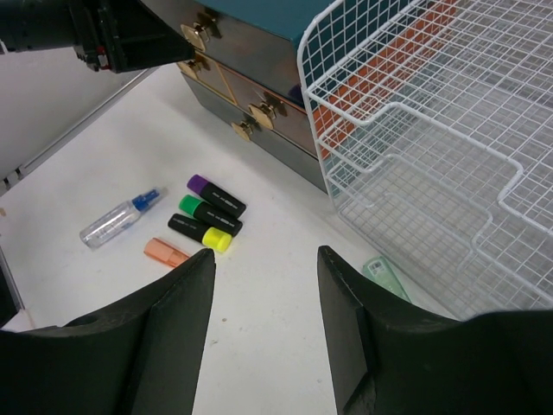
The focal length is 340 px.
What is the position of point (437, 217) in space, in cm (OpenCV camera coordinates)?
(18.6, 0.9, 39.7)

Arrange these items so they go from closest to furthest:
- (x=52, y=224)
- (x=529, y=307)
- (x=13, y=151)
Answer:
(x=529, y=307) → (x=52, y=224) → (x=13, y=151)

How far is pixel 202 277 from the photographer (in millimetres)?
121

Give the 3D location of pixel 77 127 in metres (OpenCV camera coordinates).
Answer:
(-0.420, -0.172, 0.707)

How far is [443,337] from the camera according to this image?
0.135 ft

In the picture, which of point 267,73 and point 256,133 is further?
point 256,133

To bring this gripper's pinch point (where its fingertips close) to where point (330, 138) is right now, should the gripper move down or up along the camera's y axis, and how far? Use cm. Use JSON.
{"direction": "up", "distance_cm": 8.4}

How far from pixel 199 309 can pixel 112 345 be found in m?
0.060

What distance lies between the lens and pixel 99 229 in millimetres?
505

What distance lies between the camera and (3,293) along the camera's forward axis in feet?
1.694

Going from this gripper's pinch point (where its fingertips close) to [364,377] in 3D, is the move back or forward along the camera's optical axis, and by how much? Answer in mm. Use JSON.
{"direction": "back", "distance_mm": 82}

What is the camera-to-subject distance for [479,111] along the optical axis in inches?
17.70

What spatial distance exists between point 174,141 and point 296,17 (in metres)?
0.379

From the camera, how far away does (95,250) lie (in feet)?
1.692

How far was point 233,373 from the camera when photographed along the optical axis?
370 mm

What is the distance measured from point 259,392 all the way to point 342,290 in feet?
1.022

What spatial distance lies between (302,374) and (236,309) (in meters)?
0.108

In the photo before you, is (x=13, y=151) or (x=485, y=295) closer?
(x=485, y=295)

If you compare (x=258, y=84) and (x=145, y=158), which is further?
(x=145, y=158)

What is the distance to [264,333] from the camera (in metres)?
0.384

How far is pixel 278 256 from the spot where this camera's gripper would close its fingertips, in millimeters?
282

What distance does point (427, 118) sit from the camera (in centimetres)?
22.0

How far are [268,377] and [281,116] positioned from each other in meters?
0.281

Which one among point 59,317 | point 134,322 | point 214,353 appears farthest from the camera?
point 59,317

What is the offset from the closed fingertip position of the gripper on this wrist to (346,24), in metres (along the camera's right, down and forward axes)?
(0.059, -0.164, 0.115)

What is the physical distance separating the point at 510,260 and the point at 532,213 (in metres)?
0.063

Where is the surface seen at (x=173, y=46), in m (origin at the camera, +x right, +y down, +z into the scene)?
(-0.102, -0.158, 0.328)
